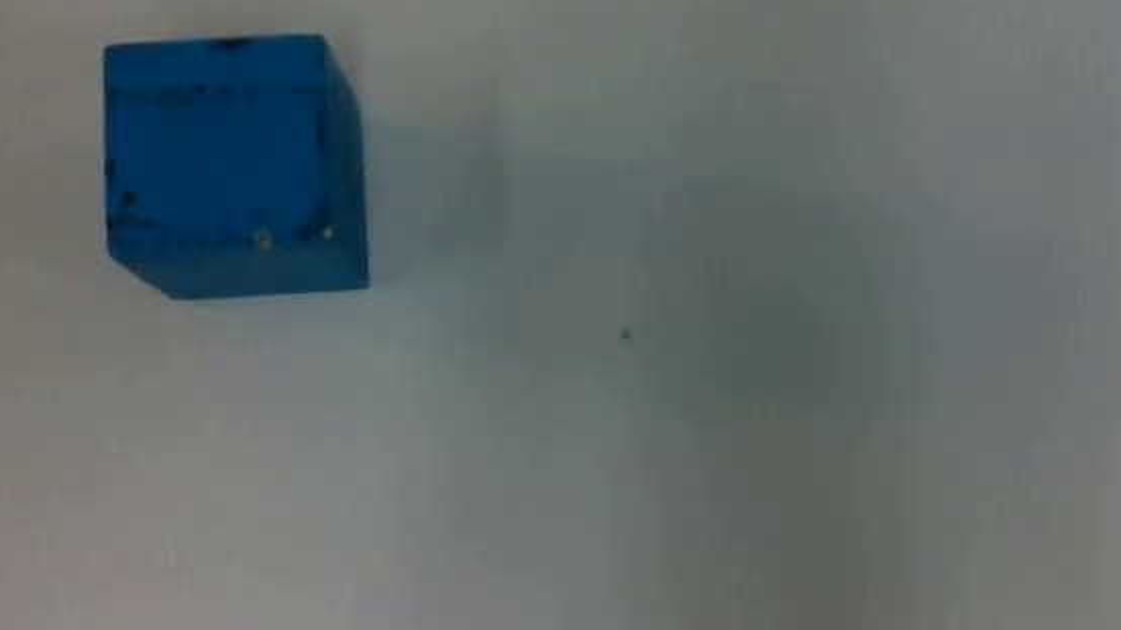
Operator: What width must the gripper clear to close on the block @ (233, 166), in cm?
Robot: 6cm
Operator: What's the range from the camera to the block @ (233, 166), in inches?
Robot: 11in
